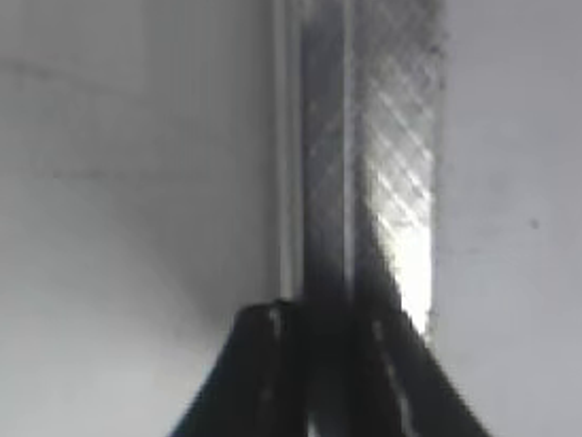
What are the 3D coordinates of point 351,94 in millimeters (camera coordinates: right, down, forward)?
(7, -13, 112)

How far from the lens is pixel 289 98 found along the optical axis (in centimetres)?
11.3

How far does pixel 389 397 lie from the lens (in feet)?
0.318

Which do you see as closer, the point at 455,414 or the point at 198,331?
the point at 455,414

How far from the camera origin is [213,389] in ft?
0.330

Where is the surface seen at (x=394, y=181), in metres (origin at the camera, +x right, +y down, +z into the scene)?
(0.012, -0.004, 0.118)

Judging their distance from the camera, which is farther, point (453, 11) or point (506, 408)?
point (506, 408)

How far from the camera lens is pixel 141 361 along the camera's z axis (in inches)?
5.03

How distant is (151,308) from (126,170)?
1.8cm

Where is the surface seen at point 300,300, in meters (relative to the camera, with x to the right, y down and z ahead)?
(0.001, 0.009, 0.119)

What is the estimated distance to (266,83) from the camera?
116 millimetres

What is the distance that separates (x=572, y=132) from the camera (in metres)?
0.121

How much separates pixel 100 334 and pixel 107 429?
0.043ft

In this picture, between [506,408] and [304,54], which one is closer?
[304,54]

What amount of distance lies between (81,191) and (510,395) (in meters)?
0.060

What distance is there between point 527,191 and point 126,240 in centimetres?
4.7

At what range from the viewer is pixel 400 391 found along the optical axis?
0.098m

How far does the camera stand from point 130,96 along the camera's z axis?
11.4 centimetres

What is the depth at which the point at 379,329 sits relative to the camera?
111mm
